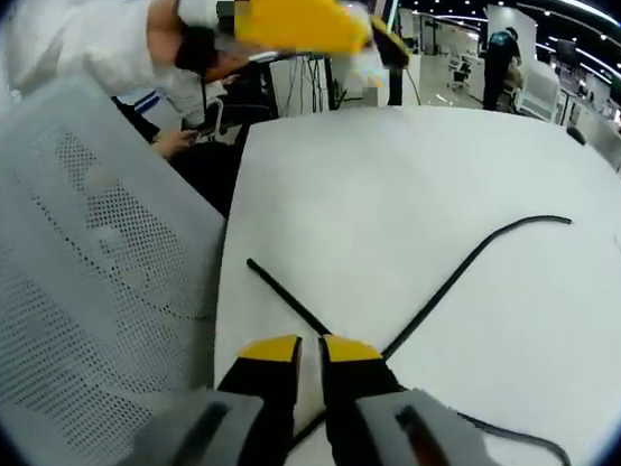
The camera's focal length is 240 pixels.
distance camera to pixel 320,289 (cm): 17.6
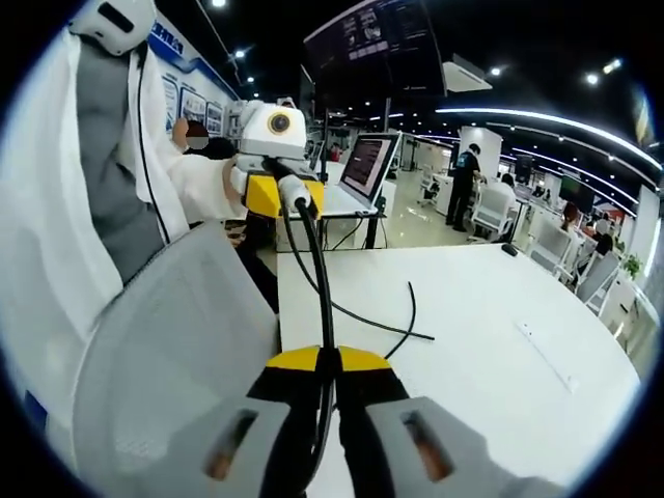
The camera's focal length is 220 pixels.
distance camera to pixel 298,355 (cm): 9.4
